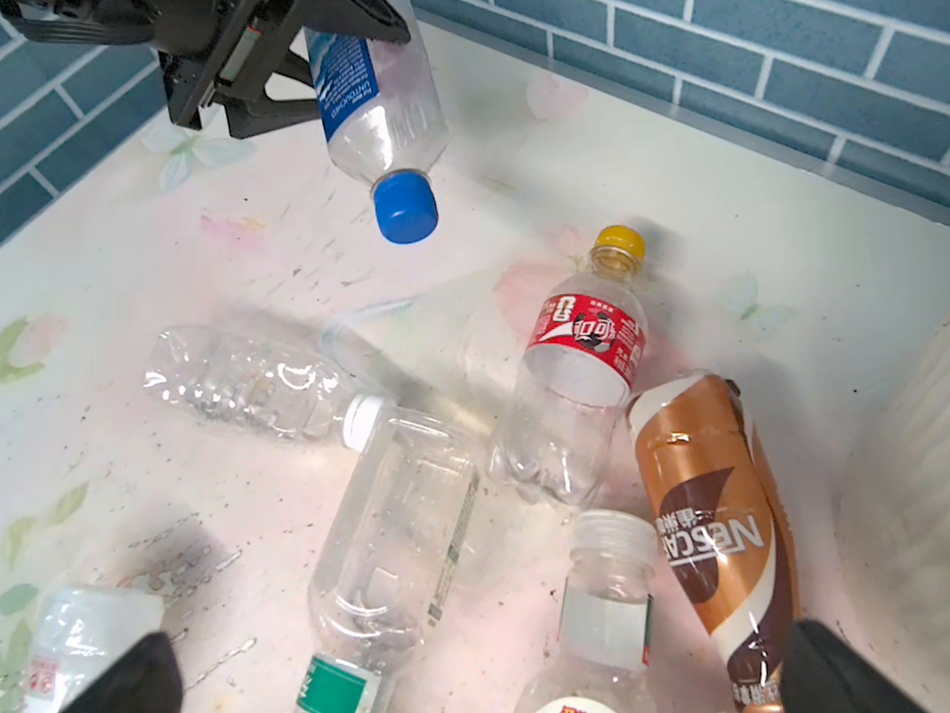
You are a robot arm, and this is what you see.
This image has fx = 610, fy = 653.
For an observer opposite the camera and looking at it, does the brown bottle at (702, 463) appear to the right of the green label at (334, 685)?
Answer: no
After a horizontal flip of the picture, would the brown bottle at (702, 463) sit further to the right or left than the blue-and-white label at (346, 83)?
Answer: left
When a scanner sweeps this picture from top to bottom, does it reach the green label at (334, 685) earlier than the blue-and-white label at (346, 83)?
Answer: no
